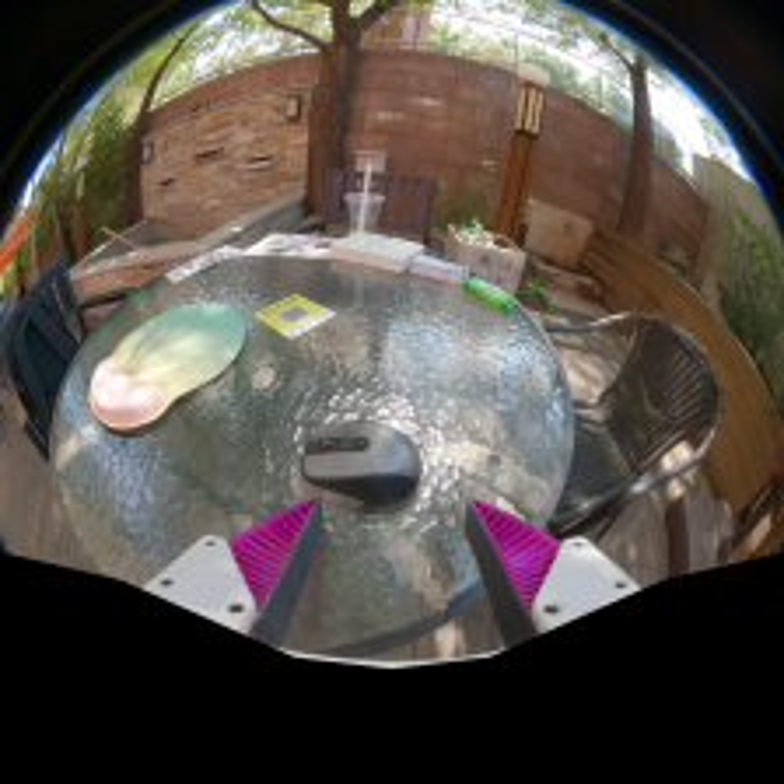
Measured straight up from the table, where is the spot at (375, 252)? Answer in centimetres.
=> 2.8 cm
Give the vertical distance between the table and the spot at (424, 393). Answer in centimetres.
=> 0.0 cm
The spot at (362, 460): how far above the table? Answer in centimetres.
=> 2.7 cm
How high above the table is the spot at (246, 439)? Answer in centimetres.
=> 0.0 cm
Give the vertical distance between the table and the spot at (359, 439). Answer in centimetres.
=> 3.0 cm
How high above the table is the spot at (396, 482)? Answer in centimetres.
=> 1.8 cm
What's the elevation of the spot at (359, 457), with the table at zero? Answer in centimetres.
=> 2.7 cm
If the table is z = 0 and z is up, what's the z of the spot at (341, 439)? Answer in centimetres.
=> 2.7 cm
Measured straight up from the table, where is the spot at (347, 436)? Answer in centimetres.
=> 2.8 cm
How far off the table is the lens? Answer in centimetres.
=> 21.5 cm
